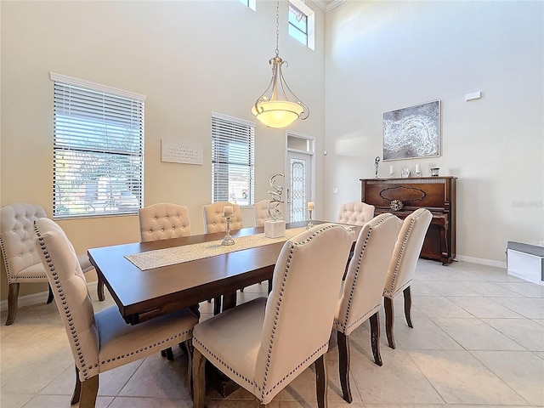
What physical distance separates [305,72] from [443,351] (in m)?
5.48

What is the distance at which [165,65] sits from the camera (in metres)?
3.47

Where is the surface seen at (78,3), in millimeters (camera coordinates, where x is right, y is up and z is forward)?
(-2166, 2242, 2795)

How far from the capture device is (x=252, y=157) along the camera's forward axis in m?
4.57

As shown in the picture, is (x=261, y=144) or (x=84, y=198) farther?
(x=261, y=144)

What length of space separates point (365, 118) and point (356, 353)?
473 centimetres

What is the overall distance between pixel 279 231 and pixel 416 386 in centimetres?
140

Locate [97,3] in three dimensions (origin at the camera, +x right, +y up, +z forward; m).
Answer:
(-2.04, 2.34, 2.91)

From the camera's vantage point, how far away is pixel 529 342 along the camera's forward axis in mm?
1942

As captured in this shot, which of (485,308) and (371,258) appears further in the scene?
(485,308)

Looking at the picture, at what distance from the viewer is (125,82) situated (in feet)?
10.3

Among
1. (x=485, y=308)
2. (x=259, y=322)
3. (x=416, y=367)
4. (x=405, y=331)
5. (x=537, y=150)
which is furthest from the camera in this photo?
(x=537, y=150)

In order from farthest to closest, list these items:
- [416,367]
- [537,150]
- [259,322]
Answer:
[537,150], [416,367], [259,322]

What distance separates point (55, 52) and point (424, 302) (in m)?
4.74

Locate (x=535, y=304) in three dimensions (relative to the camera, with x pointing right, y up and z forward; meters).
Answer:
(2.73, -1.04, 2.58)

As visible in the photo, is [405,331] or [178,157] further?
[178,157]

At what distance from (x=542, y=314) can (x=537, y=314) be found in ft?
0.16

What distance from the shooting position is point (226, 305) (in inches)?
71.8

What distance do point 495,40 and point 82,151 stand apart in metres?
5.94

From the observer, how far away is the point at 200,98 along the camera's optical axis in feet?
12.6

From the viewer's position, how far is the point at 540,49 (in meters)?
3.45

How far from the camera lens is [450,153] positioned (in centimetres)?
421

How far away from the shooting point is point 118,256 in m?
1.64
